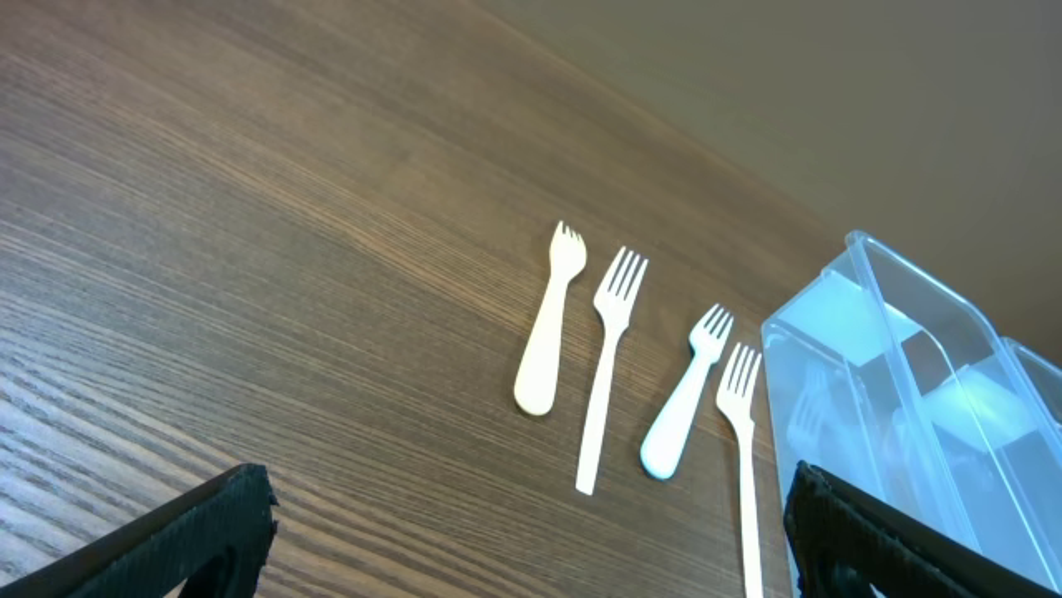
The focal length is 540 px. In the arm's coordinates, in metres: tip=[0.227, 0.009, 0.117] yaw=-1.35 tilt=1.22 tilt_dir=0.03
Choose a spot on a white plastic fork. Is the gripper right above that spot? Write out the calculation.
White plastic fork: at (669, 432)
Going straight down, the gripper lands: below the picture
Gap right in the picture ≈ 0.153 m
Gap up in the picture ≈ 0.108 m
Picture right, in the arm's axes = (cos(yaw), sin(yaw)) = (cos(-1.35), sin(-1.35)) = (0.219, -0.976)
Picture up, in the arm's axes = (-sin(yaw), cos(yaw)) = (0.976, 0.219)
Move = gap right · picture right + gap up · picture up = 0.153 · (0.219, -0.976) + 0.108 · (0.976, 0.219) = (0.139, -0.126) m
New position = tip + move = (0.227, 0.009) + (0.139, -0.126) = (0.366, -0.117) m
Length of the move = √(0.139² + (-0.126)²) = 0.188 m
Lined up (within 0.02 m)? 0.188 ≥ 0.02, so no
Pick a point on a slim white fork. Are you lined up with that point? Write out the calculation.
Slim white fork: at (618, 291)
Going straight down, the gripper lands: below the picture
Gap right in the picture ≈ 0.132 m
Gap up in the picture ≈ 0.207 m
Picture right, in the arm's axes = (cos(yaw), sin(yaw)) = (cos(-1.35), sin(-1.35)) = (0.219, -0.976)
Picture up, in the arm's axes = (-sin(yaw), cos(yaw)) = (0.976, 0.219)
Move = gap right · picture right + gap up · picture up = 0.132 · (0.219, -0.976) + 0.207 · (0.976, 0.219) = (0.231, -0.083) m
New position = tip + move = (0.227, 0.009) + (0.231, -0.083) = (0.458, -0.074) m
Length of the move = √(0.231² + (-0.083)²) = 0.245 m
Lined up (within 0.02 m)? 0.245 ≥ 0.02, so no
